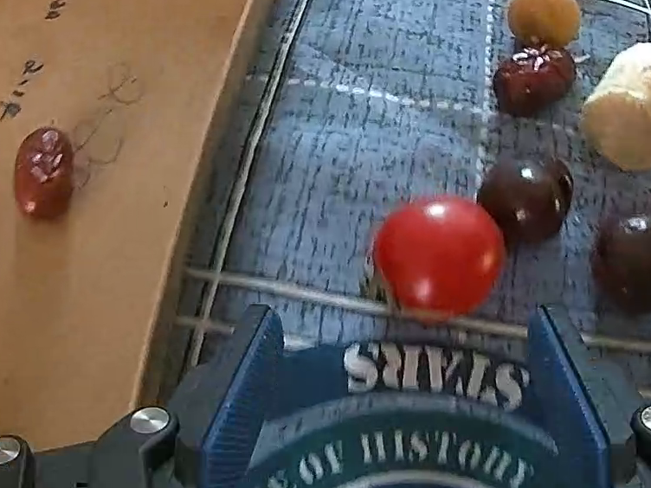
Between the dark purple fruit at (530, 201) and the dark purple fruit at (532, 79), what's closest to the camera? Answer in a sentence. The closer one is the dark purple fruit at (530, 201).
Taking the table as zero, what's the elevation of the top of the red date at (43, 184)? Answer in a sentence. It reaches 0.02 meters.
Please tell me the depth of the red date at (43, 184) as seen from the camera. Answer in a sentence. That's 0.13 meters.
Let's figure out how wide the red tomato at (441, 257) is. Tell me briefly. Something like 0.03 meters.
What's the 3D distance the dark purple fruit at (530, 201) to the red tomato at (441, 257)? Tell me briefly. ~0.03 meters
